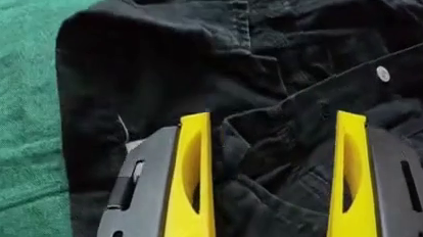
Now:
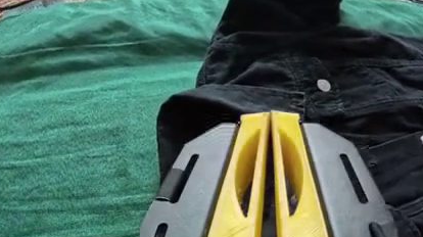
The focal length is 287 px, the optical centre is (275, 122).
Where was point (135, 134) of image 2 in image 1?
[31, 60]
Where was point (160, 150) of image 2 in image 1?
[61, 81]
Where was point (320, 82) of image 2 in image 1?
out of view
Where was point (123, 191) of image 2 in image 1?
[19, 139]
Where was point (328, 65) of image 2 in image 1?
out of view
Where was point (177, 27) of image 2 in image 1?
out of view
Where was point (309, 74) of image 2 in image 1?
out of view
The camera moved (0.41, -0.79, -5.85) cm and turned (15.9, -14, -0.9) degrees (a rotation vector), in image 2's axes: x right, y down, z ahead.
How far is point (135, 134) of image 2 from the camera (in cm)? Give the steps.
Match in image 1: (31, 60)
Lens distortion: too large to triangulate
Depth ≈ 28.4 cm
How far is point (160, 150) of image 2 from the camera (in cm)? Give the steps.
Match in image 1: (61, 81)
Lens distortion: too large to triangulate
Depth ≈ 24.4 cm
